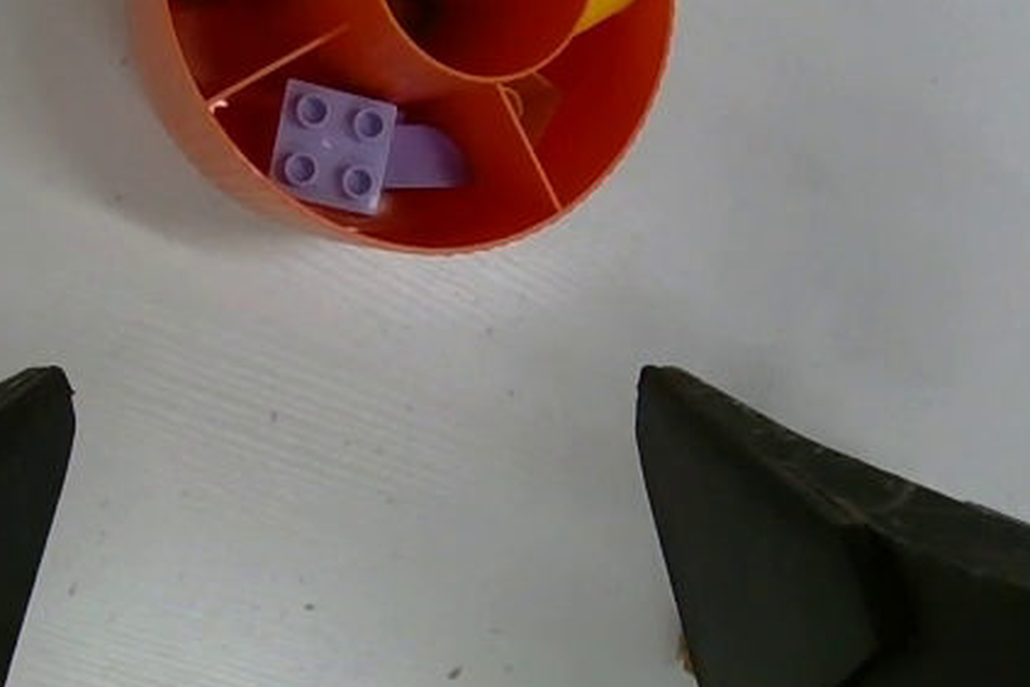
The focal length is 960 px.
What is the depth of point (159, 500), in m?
0.327
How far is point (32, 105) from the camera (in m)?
0.301
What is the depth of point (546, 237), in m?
0.376
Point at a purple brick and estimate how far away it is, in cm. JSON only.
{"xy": [342, 147], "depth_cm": 26.0}
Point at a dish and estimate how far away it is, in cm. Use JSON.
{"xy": [164, 52], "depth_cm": 24.0}
